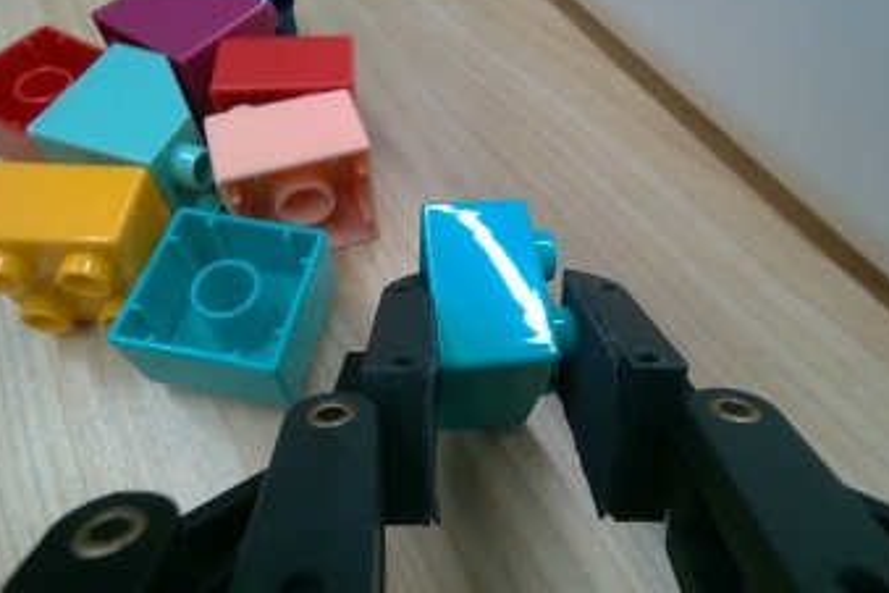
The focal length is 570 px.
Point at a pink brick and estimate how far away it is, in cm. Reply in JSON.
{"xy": [295, 163], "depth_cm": 11.4}
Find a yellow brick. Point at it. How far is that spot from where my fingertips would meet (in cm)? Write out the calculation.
Where the fingertips would meet: at (497, 322), depth: about 11.2 cm
Yellow brick: at (53, 234), depth: about 10.1 cm
Ahead = object depth - fingertip depth = 10.1 - 11.2 = -1.1 cm
Right of the fingertips: about -8.0 cm
Down from the fingertips: about -1.6 cm
Distance = sqrt(ahead^2 + right^2 + down^2) = sqrt((-1.1)^2 + (-8.0)^2 + (-1.6)^2) = 8.2 cm
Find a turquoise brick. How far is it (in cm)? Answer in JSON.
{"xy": [489, 308], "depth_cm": 8.2}
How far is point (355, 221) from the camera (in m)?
0.136
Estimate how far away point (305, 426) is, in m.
0.065
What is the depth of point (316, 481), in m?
0.056
